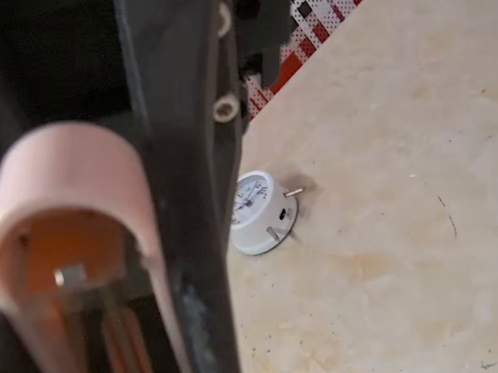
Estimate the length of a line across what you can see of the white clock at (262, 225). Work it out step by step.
Real span ≈ 8.3 cm
Endpoints: (258, 253), (270, 175)
Apparent span = √((270 − 258)² + (253 − 175)²) = 79 px
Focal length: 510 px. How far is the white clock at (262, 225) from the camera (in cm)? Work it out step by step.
Distance = focal length × real span ÷ apparent span = 510 × 8.3 ÷ 79 = 53.6 cm
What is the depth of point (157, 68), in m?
0.08
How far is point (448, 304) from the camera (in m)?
0.39
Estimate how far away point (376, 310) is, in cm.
42.7
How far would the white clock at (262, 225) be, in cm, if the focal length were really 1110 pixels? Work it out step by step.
Distance = focal length × real span ÷ apparent span = 1110 × 8.3 ÷ 79 = 116.6 cm
